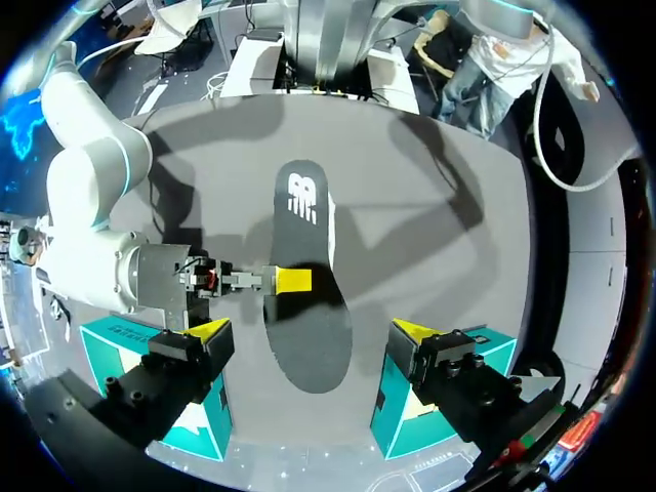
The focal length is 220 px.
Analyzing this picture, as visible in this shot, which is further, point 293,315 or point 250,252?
point 250,252

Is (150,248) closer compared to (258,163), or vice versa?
(150,248)

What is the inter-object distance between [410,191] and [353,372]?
0.458 m

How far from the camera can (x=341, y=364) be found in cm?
20.8

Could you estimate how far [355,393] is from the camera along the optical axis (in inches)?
17.78

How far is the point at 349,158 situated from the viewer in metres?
0.466

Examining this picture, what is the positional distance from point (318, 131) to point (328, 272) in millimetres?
379

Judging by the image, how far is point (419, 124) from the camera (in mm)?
492

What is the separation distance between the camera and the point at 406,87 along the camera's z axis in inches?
28.82

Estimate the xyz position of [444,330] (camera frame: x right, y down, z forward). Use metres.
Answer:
(0.333, 0.229, 0.483)

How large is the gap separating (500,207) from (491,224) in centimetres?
9.0

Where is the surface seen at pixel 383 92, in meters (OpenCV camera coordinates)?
(0.265, -0.638, 0.717)

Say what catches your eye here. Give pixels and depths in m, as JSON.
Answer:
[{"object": "insole", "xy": [308, 306], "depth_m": 0.211}]

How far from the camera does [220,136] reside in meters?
0.434

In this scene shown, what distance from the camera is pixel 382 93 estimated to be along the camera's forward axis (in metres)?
0.717

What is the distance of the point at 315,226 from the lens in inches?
8.88

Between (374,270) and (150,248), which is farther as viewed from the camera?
(374,270)

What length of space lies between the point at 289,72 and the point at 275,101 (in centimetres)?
53.7
